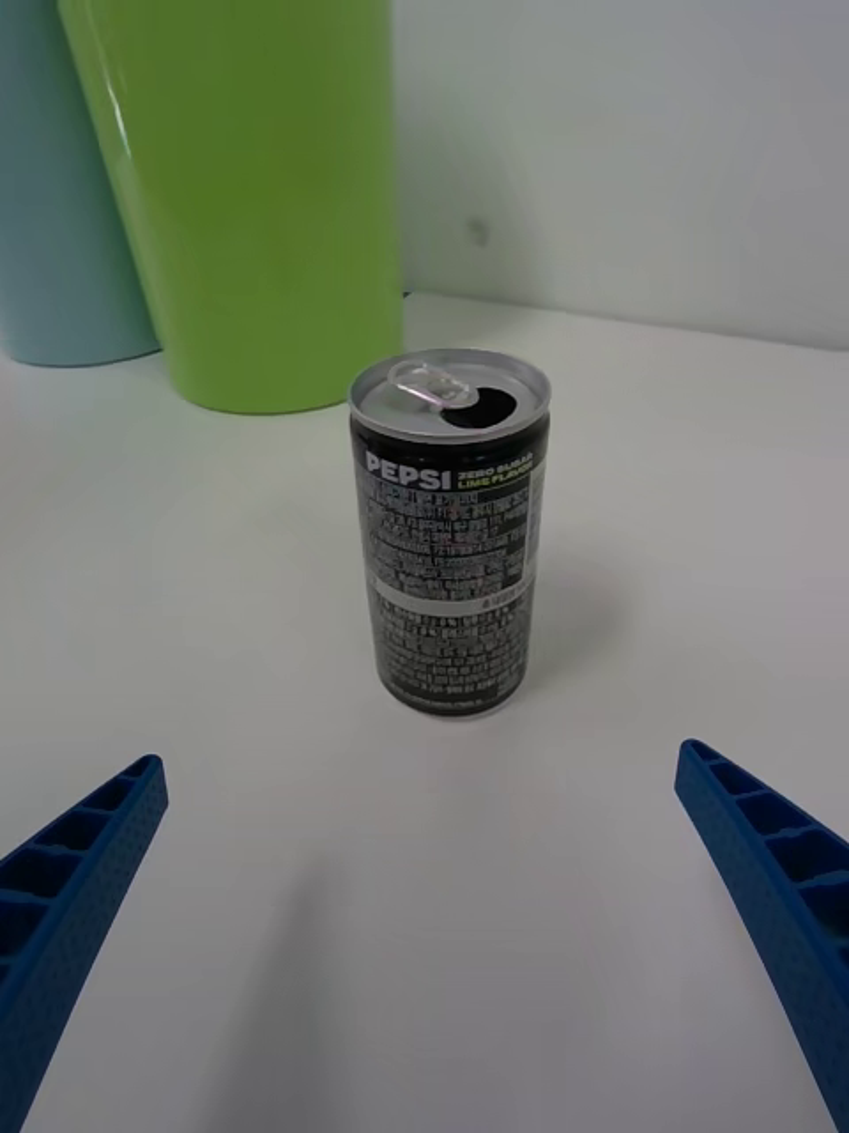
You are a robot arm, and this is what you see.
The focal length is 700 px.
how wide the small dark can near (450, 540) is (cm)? 4.9
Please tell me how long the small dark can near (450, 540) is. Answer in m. 0.110
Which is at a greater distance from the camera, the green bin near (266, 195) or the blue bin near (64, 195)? blue bin
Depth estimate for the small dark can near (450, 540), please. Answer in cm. 17.7
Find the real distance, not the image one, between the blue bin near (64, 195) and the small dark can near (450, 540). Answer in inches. 14.4
